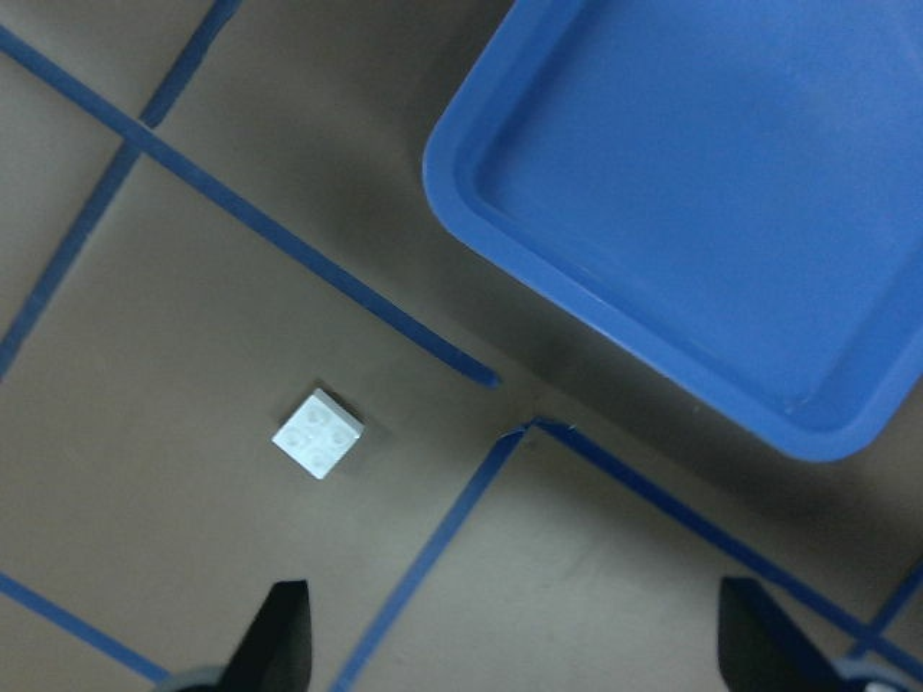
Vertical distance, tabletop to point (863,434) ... 3.2 centimetres
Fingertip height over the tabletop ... 20.0 centimetres
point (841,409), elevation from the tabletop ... 2.1 centimetres
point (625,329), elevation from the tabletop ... 3.2 centimetres
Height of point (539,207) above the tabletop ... 0.0 centimetres
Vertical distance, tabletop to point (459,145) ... 3.0 centimetres
